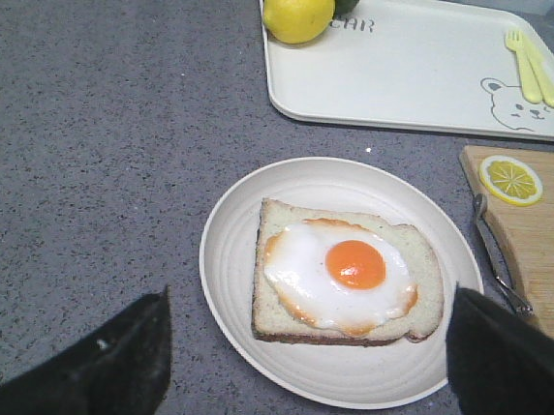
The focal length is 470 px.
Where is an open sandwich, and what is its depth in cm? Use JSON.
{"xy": [346, 276], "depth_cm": 31.6}
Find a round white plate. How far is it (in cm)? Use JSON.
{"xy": [230, 262], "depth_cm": 32.8}
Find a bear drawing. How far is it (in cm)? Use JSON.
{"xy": [532, 107], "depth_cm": 53.8}
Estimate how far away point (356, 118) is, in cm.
44.9
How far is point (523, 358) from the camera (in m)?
0.080
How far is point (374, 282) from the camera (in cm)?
31.8
